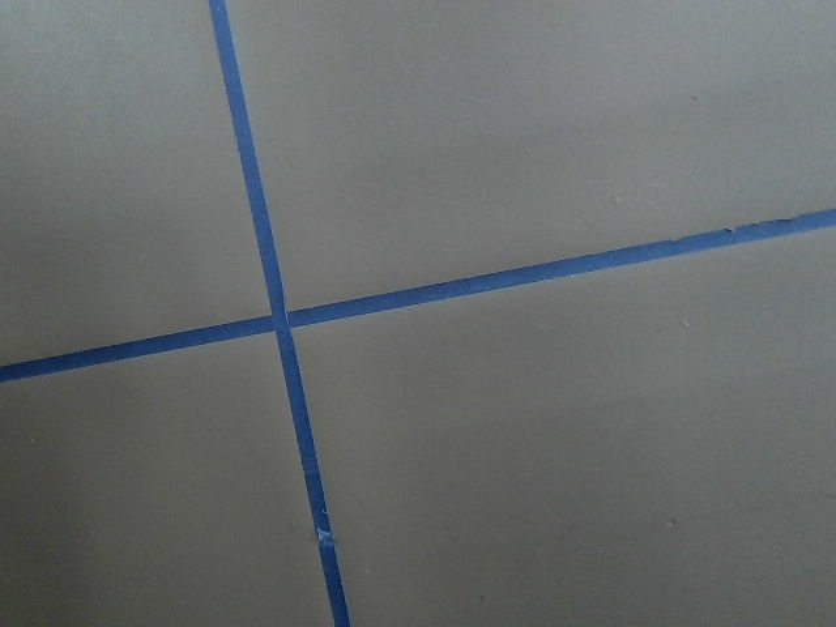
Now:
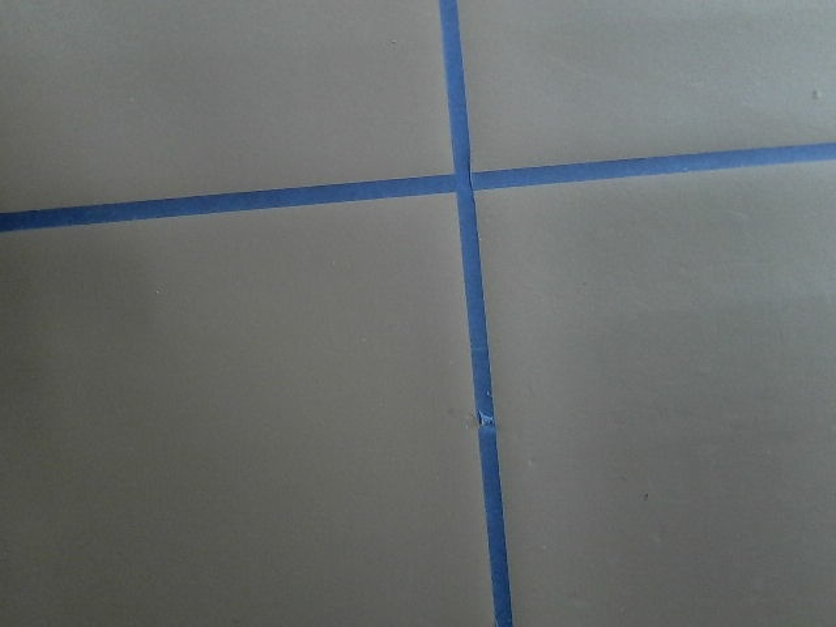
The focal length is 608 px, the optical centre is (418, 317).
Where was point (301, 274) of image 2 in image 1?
[146, 417]
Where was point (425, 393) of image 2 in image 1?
[266, 515]
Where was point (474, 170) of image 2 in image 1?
[289, 310]
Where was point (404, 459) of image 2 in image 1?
[254, 574]
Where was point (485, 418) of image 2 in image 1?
[323, 533]
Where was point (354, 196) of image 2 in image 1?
[185, 344]
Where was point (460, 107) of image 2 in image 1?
[270, 254]
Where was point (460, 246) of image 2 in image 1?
[283, 379]
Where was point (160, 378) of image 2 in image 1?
[40, 515]
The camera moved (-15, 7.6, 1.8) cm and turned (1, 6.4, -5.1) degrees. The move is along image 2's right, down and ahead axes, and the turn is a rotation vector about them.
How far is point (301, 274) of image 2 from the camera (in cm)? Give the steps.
In image 1: (146, 417)
Lens distortion: small
Corrected for the turn = (146, 417) rotated by (-1, -6.4, 5.1) degrees = (50, 405)
Shift in x = 50 - 301 = -251 px
Pixels from centre = 50 - 418 = -368 px
Depth = (focal length * move right - pixels from centre * move ahead) / shift = (608 * (-15) - (-368) * 1.8) / (-251) = (-9120 - (-662.4)) / (-251) = -8457.6 / (-251) = 33.7 cm
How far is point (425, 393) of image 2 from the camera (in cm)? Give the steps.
In image 1: (266, 515)
Lens distortion: small
Corrected for the turn = (266, 515) rotated by (-1, -6.4, 5.1) degrees = (172, 516)
Shift in x = 172 - 425 = -253 px
Pixels from centre = 172 - 418 = -246 px
Depth = (focal length * move right - pixels from centre * move ahead) / shift = (608 * (-15) - (-246) * 1.8) / (-253) = (-9120 - (-442.8)) / (-253) = -8677.2 / (-253) = 34.3 cm
